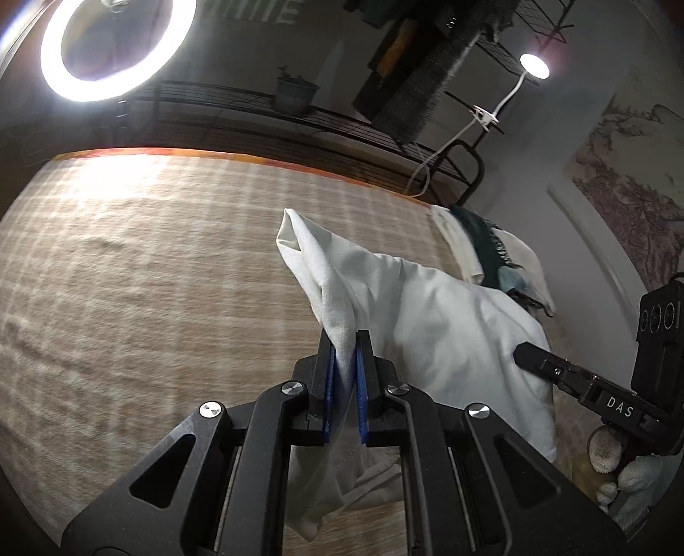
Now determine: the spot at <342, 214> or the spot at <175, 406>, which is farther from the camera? The spot at <342, 214>.
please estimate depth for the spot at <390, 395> About 76 mm.
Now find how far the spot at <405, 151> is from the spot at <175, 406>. About 1091 mm.
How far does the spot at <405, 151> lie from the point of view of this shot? About 983 mm.
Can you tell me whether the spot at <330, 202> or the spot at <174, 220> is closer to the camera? The spot at <174, 220>.
